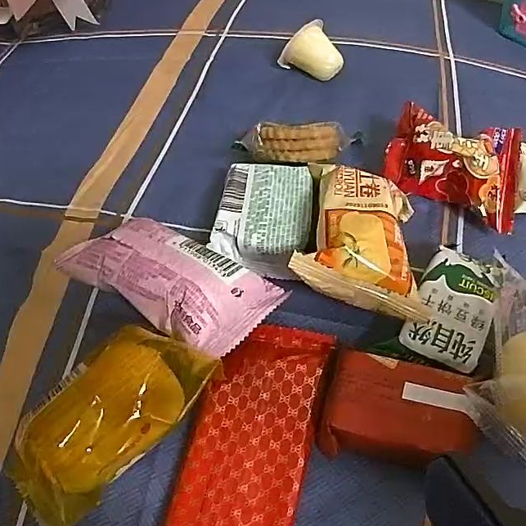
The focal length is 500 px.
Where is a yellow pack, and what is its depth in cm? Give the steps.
Pixel: (102, 424)
Edge pixels: (63, 380), (141, 456)
Apparent size = sqrt((141 - 63)^2 + (456 - 380)^2) = 109 px
Physical size ≈ 4.7 cm
Depth = focal length * physical size / apparent size = 500 * 4.7 / 109 = 21.6 cm
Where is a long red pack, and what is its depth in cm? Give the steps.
Pixel: (249, 444)
Edge pixels: (191, 433), (308, 457)
Apparent size = sqrt((308 - 191)^2 + (457 - 433)^2) = 119 px
Physical size ≈ 5.4 cm
Depth = focal length * physical size / apparent size = 500 * 5.4 / 119 = 22.7 cm
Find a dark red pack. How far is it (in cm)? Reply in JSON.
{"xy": [401, 411], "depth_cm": 19.9}
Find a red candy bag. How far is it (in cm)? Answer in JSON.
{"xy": [454, 166], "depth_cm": 25.2}
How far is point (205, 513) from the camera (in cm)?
20.4
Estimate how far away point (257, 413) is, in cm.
22.6
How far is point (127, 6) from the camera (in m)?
0.465
